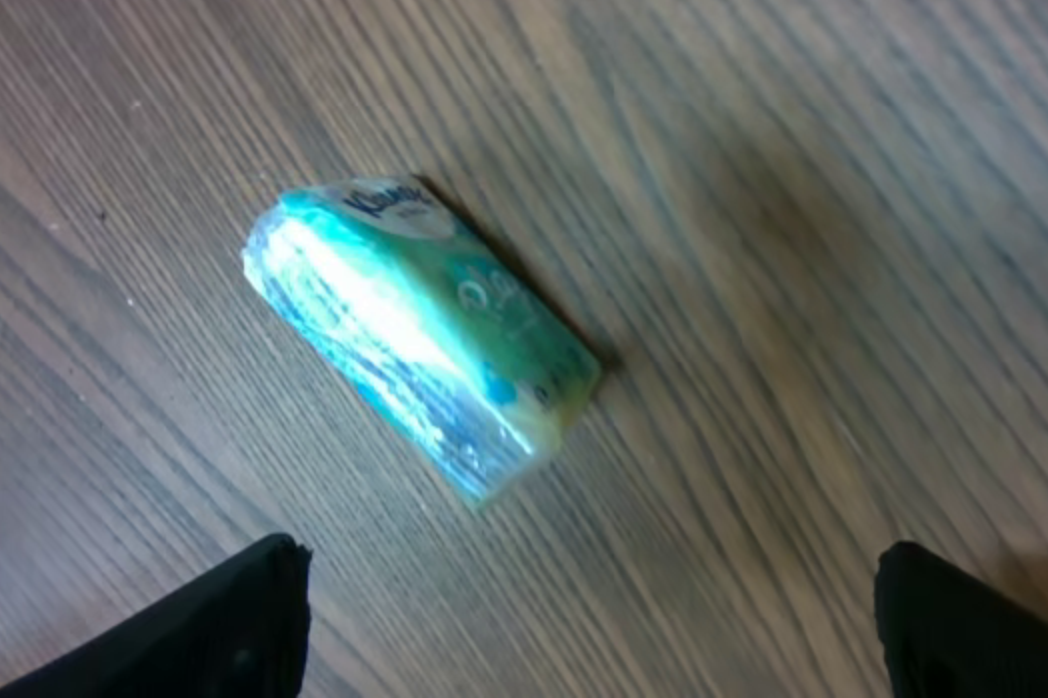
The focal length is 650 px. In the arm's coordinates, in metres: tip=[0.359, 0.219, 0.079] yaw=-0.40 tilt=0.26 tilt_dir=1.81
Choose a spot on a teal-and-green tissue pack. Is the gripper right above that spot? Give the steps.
Teal-and-green tissue pack: pixel (377, 275)
Spot straight below the gripper: (658, 397)
Offset right in the image ≈ -0.055 m
Offset up in the image ≈ 0.038 m
Image right, in the arm's axes = (cos(yaw), sin(yaw)) = (cos(-0.40), sin(-0.40)) = (0.921, -0.389)
Image up, in the arm's axes = (-sin(yaw), cos(yaw)) = (0.389, 0.921)
Move = offset right * image right + offset up * image up = -0.055 * (0.921, -0.389) + 0.038 * (0.389, 0.921) = (-0.036, 0.056) m
Goal = tip + move = (0.359, 0.219) + (-0.036, 0.056) = (0.323, 0.275) m
Length of the move = sqrt((-0.036)^2 + 0.056^2) = 0.067 m
Lined up (within 0.02 m)? 0.067 >= 0.02, so no
